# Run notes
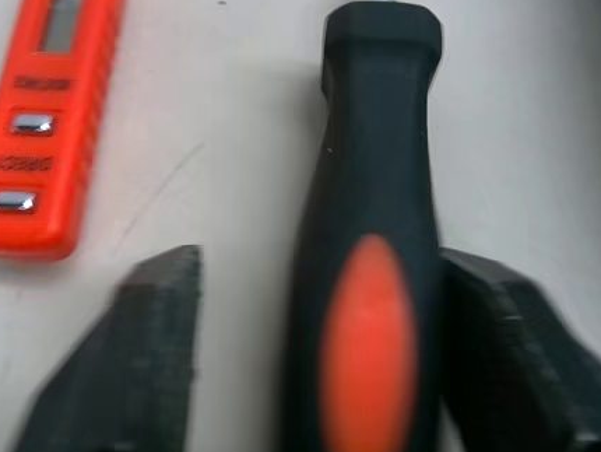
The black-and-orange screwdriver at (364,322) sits 8 cm from the camera.
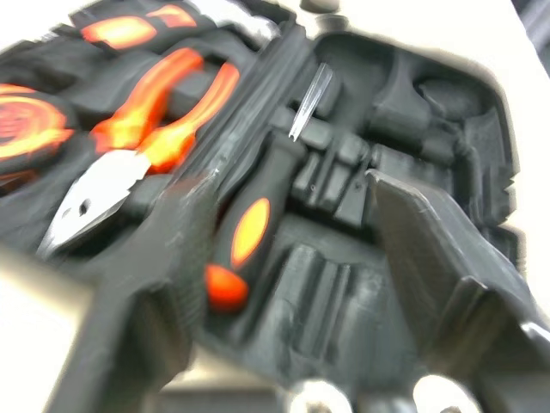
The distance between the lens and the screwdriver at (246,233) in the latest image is 15 cm.
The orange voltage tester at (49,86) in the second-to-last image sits 11 cm from the camera.
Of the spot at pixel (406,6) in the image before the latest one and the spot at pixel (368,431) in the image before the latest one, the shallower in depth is the spot at pixel (368,431) in the image before the latest one.
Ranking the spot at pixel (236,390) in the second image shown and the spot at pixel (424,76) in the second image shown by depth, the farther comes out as the spot at pixel (424,76) in the second image shown.
